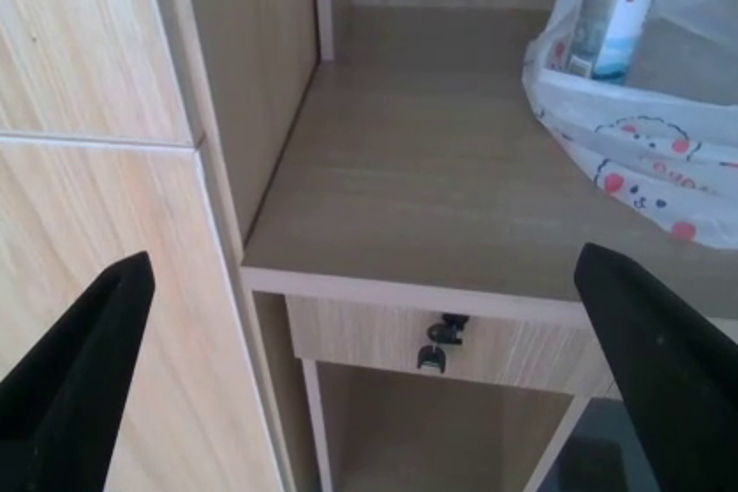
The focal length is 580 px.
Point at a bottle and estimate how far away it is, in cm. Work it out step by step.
Location: (610, 16)
Endpoints: (581, 10), (642, 28)
Span in pixels = sqrt((642 - 581)**2 + (28 - 10)**2) = 64 px
Physical span ~ 5.0 cm
Distance = focal length * physical span / span in pixels = 580 * 5.0 / 64 = 45.3 cm
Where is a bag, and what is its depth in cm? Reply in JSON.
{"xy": [731, 124], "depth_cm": 41.0}
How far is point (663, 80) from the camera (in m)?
0.57
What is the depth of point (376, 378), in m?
1.04
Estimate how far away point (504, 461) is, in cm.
90.6
